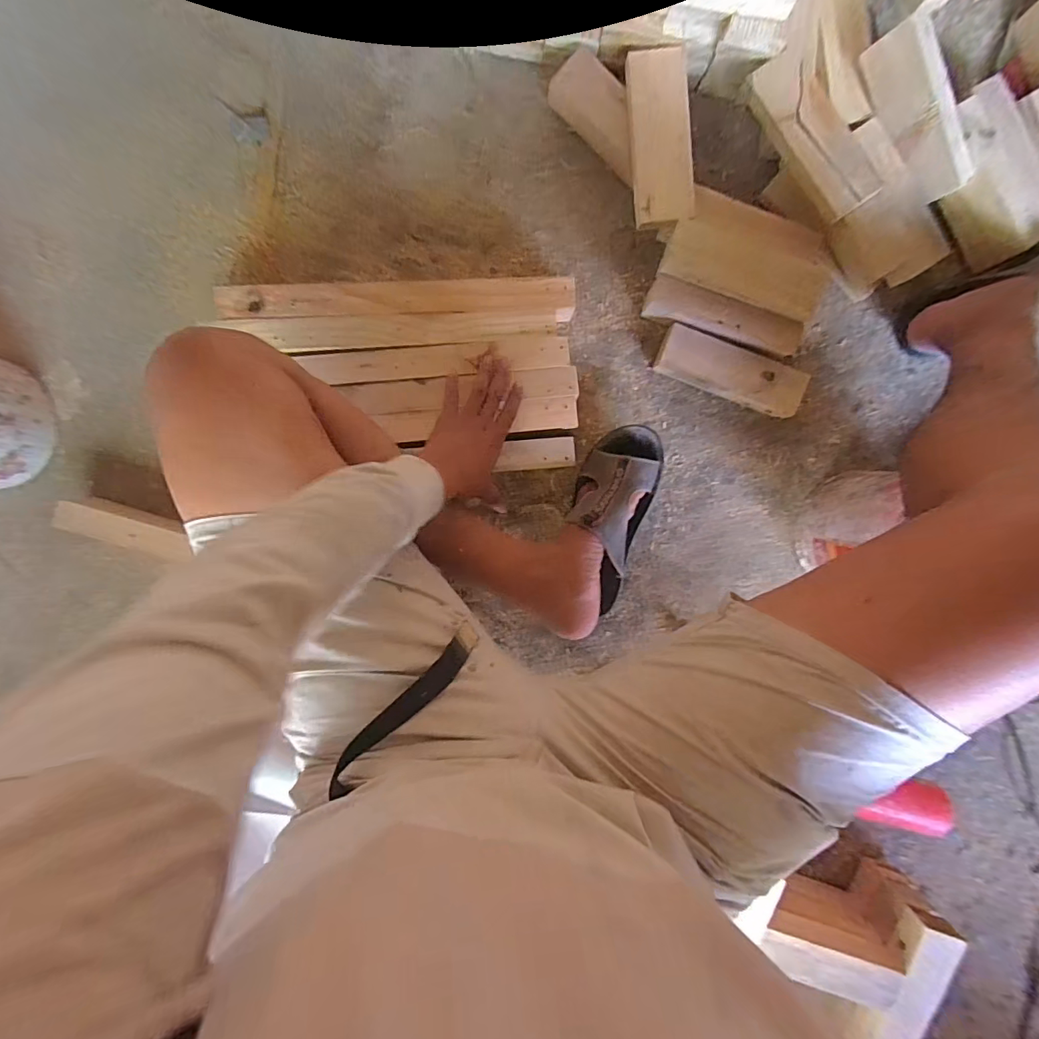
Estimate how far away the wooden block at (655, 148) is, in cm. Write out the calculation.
Edges: (653, 48), (663, 228)
Actual span ≈ 21.5 cm
Span in pixels = √((663 - 653)² + (228 - 48)²) = 180 px
Focal length ≈ 490 px
Depth = focal length × actual span / span in pixels = 490 × 21.5 / 180 = 58.5 cm
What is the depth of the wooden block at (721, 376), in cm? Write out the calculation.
Edges: (660, 346), (802, 400)
Actual span ≈ 20.0 cm
Span in pixels = √((802 - 660)² + (400 - 346)²) = 152 px
Depth = focal length × actual span / span in pixels = 490 × 20.0 / 152 = 64.5 cm
